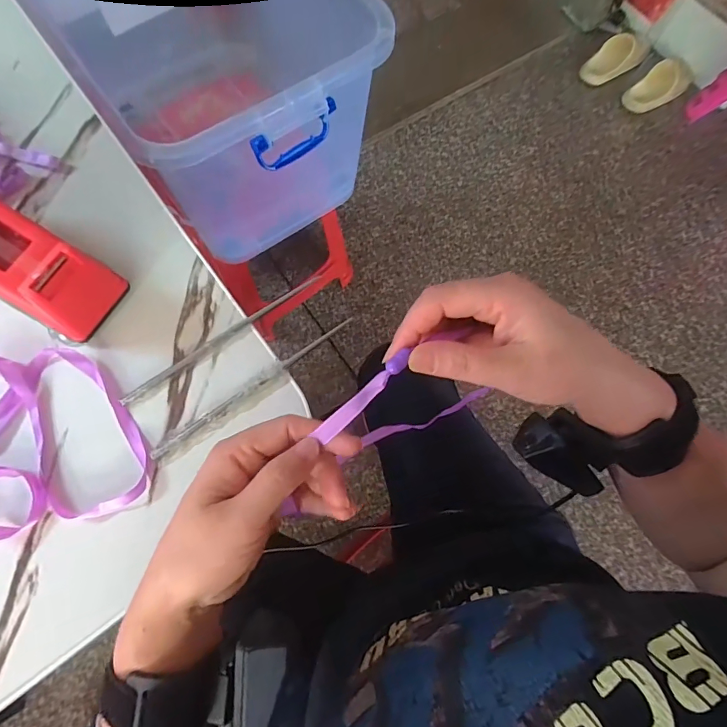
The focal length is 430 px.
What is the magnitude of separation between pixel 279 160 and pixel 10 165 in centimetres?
25.8

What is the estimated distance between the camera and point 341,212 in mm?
1199

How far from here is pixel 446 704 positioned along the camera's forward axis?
20.0 centimetres

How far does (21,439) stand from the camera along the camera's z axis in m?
0.329

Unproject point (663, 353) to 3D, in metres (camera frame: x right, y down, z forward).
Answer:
(0.761, -0.026, 1.104)

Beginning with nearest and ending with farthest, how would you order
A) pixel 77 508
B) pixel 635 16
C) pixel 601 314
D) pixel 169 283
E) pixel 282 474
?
pixel 282 474 < pixel 77 508 < pixel 169 283 < pixel 601 314 < pixel 635 16

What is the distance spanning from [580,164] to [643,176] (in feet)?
0.577

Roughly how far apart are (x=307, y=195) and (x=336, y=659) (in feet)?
2.053

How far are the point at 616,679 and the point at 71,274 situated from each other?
0.385m

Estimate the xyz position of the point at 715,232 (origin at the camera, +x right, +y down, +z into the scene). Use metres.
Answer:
(0.960, -0.357, 1.185)

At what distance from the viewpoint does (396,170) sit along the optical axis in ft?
4.035

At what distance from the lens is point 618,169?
1218 millimetres

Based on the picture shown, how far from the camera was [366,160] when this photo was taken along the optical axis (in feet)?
4.070

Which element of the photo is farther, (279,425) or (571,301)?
(571,301)

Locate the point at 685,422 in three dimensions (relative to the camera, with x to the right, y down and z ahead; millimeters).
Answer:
(181, 34, 245)

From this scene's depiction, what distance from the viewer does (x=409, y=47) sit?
4.076 feet

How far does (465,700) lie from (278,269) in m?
1.060

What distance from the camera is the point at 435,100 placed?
1.300m

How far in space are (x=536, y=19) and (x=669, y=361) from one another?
1.154 meters

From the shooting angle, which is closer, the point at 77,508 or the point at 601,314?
the point at 77,508

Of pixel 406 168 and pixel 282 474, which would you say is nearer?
pixel 282 474

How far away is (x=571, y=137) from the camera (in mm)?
1254

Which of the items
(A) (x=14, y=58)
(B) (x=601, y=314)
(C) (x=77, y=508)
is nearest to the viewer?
(C) (x=77, y=508)
